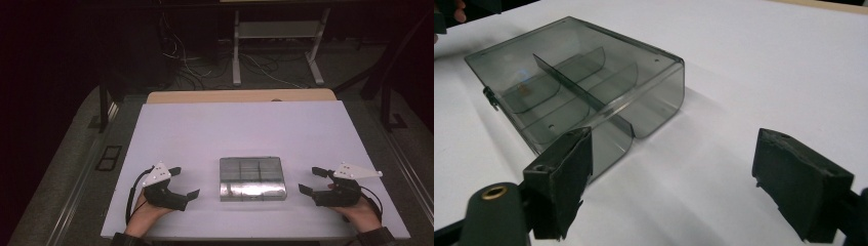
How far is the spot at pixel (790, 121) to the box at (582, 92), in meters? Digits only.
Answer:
0.177
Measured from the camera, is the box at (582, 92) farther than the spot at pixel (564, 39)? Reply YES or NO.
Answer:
NO.
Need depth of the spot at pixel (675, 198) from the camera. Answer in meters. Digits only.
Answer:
0.145
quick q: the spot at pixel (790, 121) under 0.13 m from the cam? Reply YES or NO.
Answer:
NO.
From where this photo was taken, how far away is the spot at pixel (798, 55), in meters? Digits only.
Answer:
0.242
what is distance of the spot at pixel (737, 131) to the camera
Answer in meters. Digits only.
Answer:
0.177
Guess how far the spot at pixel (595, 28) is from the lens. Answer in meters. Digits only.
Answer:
0.243
